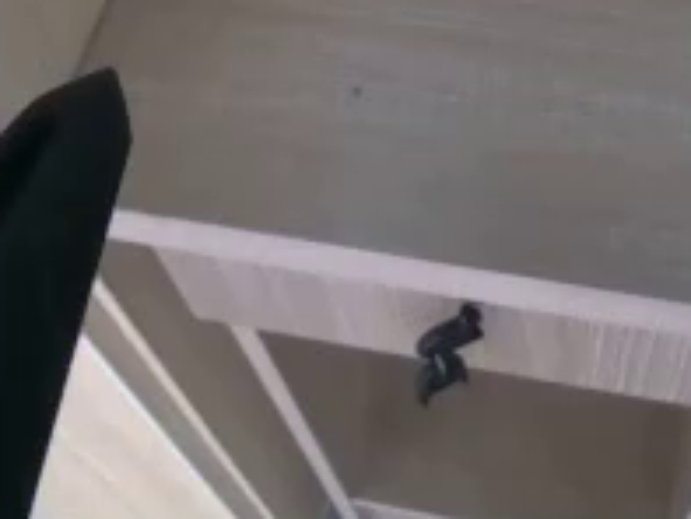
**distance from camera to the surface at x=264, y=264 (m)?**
about 0.464 metres

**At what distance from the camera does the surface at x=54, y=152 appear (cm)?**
about 11.6 centimetres

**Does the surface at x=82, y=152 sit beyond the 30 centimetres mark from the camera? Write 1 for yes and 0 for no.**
0

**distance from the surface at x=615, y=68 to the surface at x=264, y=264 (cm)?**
about 16.2 centimetres

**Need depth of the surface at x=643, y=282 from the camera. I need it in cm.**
about 41.6 centimetres

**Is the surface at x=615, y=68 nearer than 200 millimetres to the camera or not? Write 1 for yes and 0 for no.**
0

